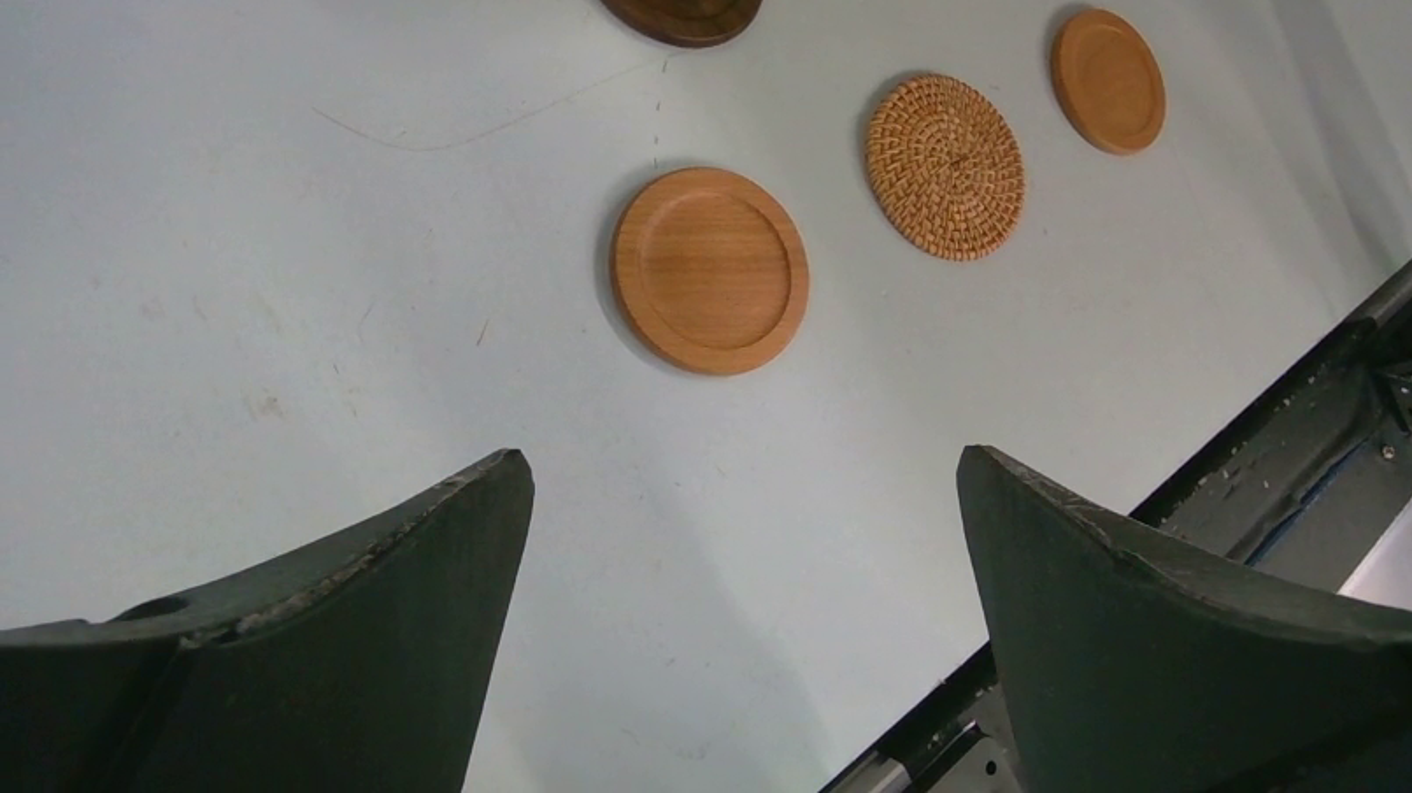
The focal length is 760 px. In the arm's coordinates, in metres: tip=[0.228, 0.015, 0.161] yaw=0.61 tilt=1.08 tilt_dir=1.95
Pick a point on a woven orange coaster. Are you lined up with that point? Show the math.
Woven orange coaster: at (942, 144)
Going straight down, the gripper lands at: (588, 483)
Offset right in the image: about 0.175 m
Offset up in the image: about 0.172 m
Image right, in the arm's axes = (cos(yaw), sin(yaw)) = (cos(0.61), sin(0.61)) = (0.820, 0.573)
Image up, in the arm's axes = (-sin(yaw), cos(yaw)) = (-0.573, 0.820)
Move = offset right * image right + offset up * image up = 0.175 * (0.820, 0.573) + 0.172 * (-0.573, 0.820) = (0.045, 0.241) m
Goal = tip + move = (0.228, 0.015) + (0.045, 0.241) = (0.273, 0.256) m
Distance to move = sqrt(0.045^2 + 0.241^2) = 0.245 m
Lined up (within 0.02 m)? 0.245 >= 0.02, so no
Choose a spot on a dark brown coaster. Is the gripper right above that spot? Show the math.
Dark brown coaster: at (690, 20)
Going straight down, the gripper lands at: (588, 483)
Offset right in the image: about 0.037 m
Offset up in the image: about 0.203 m
Image right, in the arm's axes = (cos(yaw), sin(yaw)) = (cos(0.61), sin(0.61)) = (0.820, 0.573)
Image up, in the arm's axes = (-sin(yaw), cos(yaw)) = (-0.573, 0.820)
Move = offset right * image right + offset up * image up = 0.037 * (0.820, 0.573) + 0.203 * (-0.573, 0.820) = (-0.086, 0.188) m
Goal = tip + move = (0.228, 0.015) + (-0.086, 0.188) = (0.142, 0.203) m
Distance to move = sqrt((-0.086)^2 + 0.188^2) = 0.207 m
Lined up (within 0.02 m)? 0.207 >= 0.02, so no
